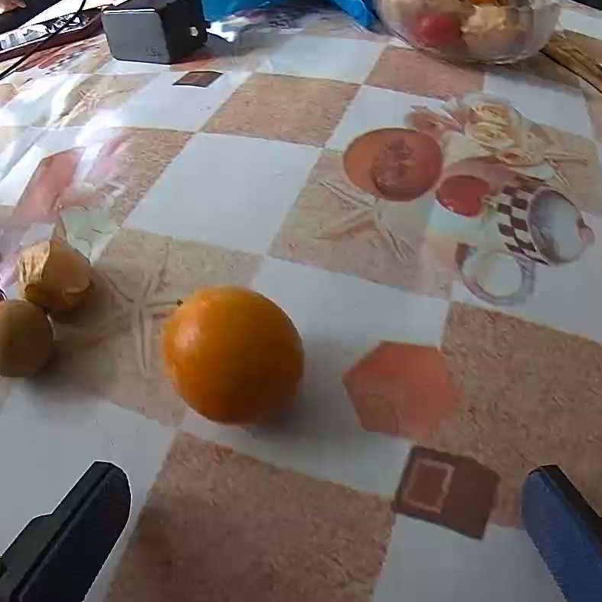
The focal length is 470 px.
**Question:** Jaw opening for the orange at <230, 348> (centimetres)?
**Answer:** Roughly 3.6cm

